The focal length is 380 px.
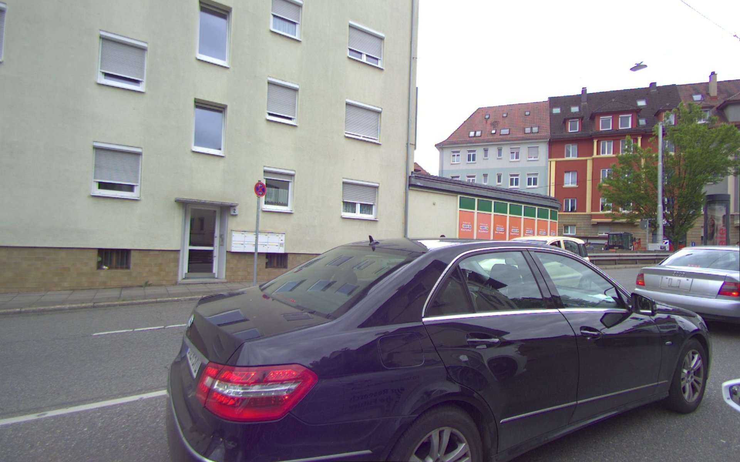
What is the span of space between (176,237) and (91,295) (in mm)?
2716

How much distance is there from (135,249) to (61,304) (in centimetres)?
277

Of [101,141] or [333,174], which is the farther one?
[333,174]

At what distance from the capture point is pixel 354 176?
14397 mm

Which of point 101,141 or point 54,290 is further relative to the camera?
point 101,141

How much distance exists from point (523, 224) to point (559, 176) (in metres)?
32.7

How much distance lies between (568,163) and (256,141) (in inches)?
1795

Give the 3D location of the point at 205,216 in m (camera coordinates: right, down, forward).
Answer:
(-7.07, -0.69, 15.98)

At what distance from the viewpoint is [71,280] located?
32.3 feet

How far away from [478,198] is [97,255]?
49.0ft

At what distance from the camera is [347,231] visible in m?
14.2

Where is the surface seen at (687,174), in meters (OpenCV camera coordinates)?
(22.31, -4.06, 26.93)

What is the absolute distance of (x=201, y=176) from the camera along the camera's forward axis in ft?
37.7

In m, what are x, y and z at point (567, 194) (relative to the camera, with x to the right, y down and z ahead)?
(24.51, -4.74, 47.63)

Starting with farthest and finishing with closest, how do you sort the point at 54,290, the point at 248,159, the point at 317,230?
the point at 317,230 → the point at 248,159 → the point at 54,290

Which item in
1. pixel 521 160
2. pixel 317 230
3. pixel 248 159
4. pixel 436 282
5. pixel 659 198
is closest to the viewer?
pixel 436 282

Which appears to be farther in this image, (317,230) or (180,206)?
(317,230)

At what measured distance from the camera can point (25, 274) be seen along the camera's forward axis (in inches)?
368

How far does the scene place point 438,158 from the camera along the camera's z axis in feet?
176

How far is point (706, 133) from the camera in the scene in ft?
76.2

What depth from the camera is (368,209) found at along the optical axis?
15070mm

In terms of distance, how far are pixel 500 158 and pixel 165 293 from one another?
48.1m

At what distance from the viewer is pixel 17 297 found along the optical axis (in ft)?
27.9
